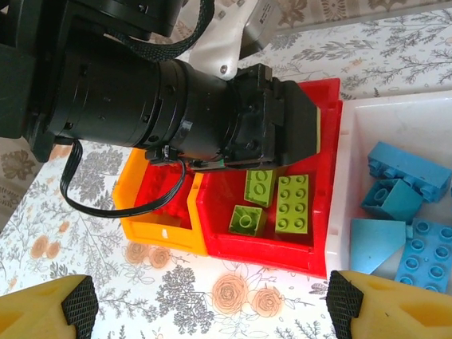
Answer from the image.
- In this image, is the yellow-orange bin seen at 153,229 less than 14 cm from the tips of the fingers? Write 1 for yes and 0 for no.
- 0
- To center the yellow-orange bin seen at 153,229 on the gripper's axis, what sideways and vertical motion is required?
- left 6.3 cm, down 14.5 cm
